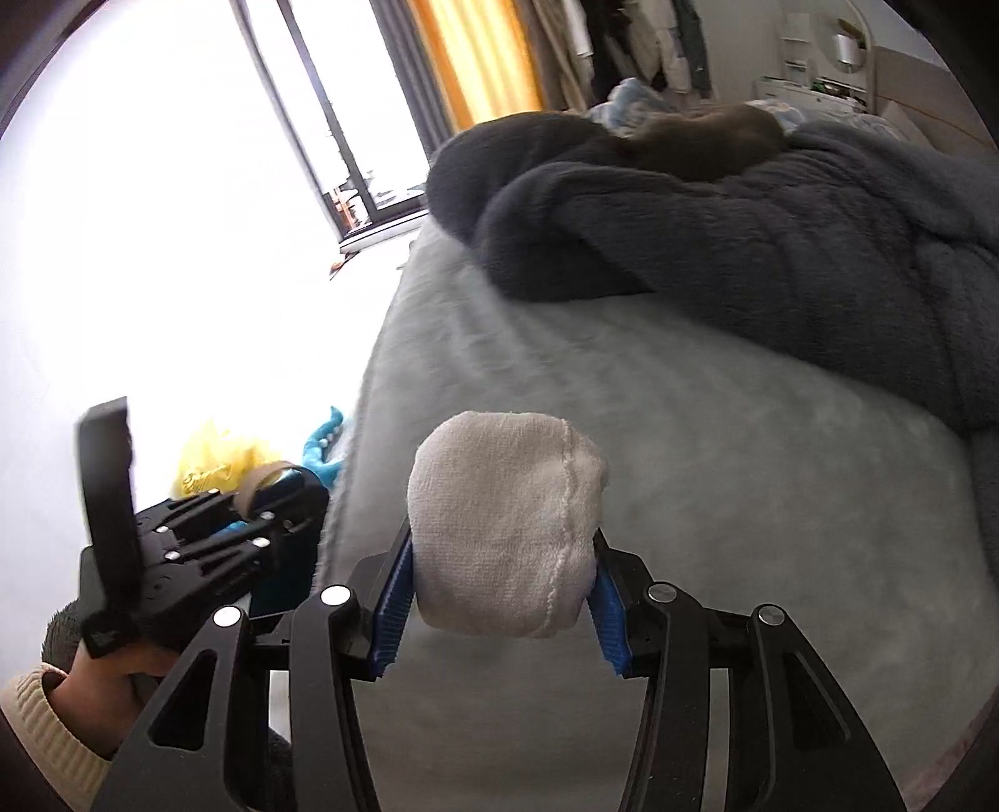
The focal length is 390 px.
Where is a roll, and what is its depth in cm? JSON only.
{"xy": [263, 485], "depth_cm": 19.1}
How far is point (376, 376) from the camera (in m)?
0.347
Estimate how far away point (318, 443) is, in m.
0.949
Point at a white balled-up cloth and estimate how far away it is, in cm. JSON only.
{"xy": [506, 522], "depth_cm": 9.7}
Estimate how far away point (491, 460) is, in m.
0.107
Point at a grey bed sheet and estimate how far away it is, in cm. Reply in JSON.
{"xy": [687, 500], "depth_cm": 18.4}
